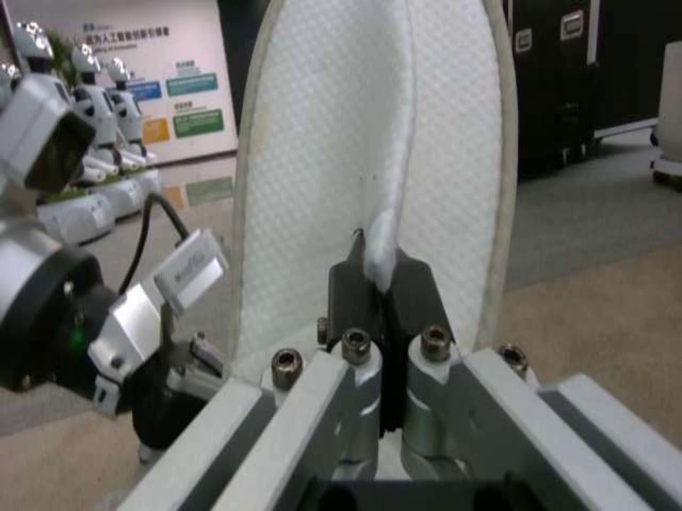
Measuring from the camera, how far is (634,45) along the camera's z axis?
213.6 cm

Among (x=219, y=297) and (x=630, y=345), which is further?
(x=219, y=297)

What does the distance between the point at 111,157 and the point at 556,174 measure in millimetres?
3436

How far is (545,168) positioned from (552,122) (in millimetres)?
226

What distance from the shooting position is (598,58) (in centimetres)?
210.7

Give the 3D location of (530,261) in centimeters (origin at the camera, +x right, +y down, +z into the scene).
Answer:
(64.2, 2.5, 117.5)

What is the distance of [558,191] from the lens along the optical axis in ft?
5.92

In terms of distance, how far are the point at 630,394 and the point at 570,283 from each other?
1.353 feet

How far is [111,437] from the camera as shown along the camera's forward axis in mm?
734

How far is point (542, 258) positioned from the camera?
1.18 m

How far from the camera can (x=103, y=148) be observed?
2938 mm

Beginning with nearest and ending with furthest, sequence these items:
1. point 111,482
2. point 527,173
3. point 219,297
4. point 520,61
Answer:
point 111,482 < point 219,297 < point 527,173 < point 520,61

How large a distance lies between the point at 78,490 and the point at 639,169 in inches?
104.38

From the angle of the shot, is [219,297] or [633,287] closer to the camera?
[633,287]

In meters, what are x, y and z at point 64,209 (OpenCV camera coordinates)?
(-1.871, -0.215, 2.293)

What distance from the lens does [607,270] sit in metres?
1.05

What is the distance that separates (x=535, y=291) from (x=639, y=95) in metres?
2.01

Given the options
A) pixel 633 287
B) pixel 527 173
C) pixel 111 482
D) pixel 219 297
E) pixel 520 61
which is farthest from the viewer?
pixel 520 61

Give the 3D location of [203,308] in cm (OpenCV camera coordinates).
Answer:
(-50.0, 15.2, 123.4)

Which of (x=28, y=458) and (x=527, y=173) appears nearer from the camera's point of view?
(x=28, y=458)

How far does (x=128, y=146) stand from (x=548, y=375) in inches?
151.24

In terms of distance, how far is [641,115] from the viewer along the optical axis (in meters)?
2.26

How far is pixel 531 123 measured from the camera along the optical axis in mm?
1949
